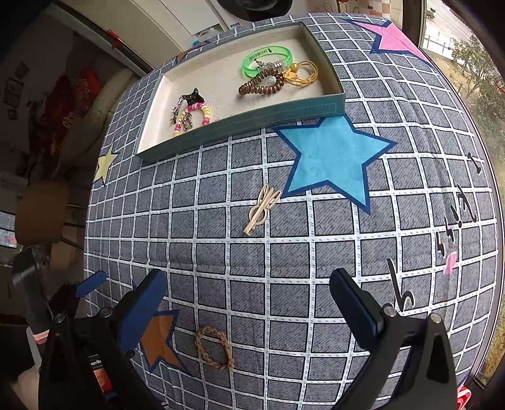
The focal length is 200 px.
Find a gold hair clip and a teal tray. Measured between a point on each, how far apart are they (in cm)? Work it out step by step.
Gold hair clip: pixel (262, 207), depth ≈ 19.1 cm
Teal tray: pixel (240, 125), depth ≈ 20.4 cm
Difference in the image plane ≈ 9.6 cm
Depth difference = 20.4 - 19.1 = 1.3 cm
Distance = sqrt(difference in the image plane^2 + depth difference^2) = sqrt(9.6^2 + 1.3^2) = 9.7 cm
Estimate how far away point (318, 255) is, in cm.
16.5
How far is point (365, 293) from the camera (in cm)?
7.4
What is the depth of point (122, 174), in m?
0.315
